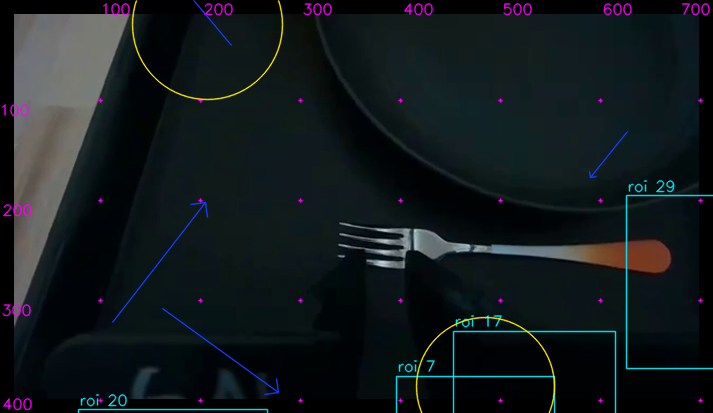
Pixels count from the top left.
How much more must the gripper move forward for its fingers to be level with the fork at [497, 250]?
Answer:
7.1 centimeters along the approach axis.
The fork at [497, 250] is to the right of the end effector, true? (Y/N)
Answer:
Y.
